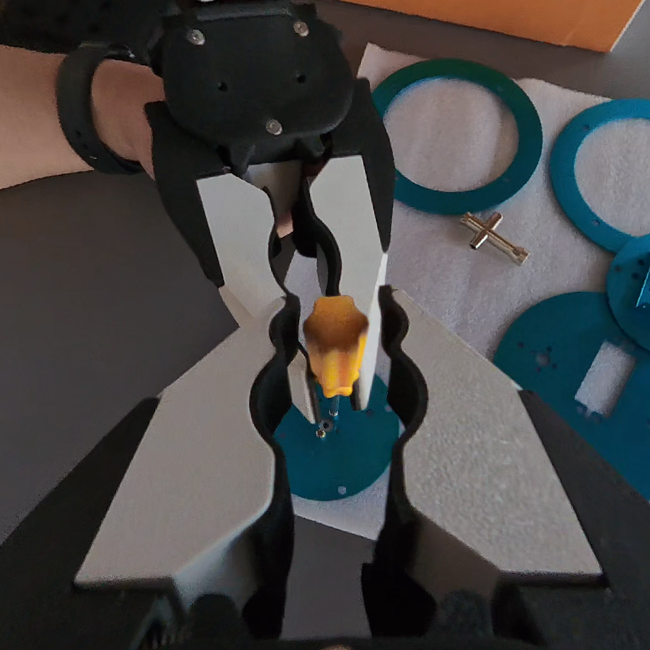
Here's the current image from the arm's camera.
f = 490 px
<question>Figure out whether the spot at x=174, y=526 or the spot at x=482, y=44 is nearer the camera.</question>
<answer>the spot at x=174, y=526</answer>
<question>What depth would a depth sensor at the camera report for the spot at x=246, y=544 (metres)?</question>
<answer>0.069 meters</answer>
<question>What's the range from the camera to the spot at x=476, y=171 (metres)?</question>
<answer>0.313 meters</answer>
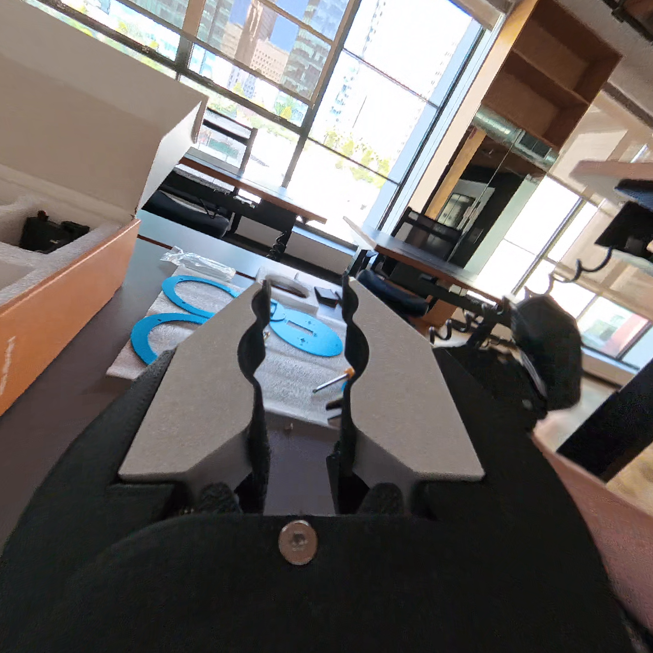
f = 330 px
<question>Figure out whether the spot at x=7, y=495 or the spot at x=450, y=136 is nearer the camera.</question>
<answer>the spot at x=7, y=495</answer>
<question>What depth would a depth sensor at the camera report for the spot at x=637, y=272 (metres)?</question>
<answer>4.452 meters</answer>
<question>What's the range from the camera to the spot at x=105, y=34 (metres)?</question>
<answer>2.536 meters</answer>
